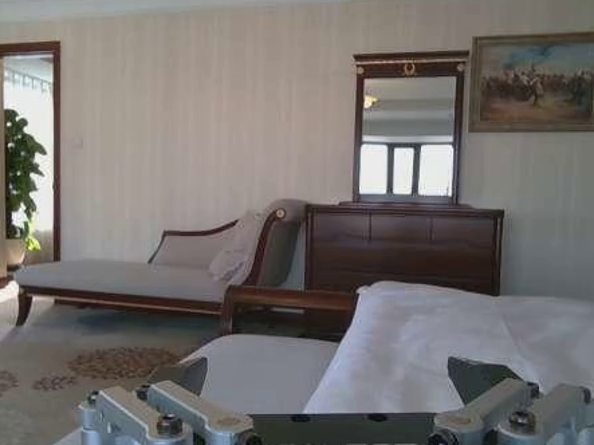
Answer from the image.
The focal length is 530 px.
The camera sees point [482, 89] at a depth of 335 centimetres.
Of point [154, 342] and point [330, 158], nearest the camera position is point [154, 342].
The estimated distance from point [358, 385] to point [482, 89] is 303 centimetres.
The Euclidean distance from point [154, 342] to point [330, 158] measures 164 centimetres.
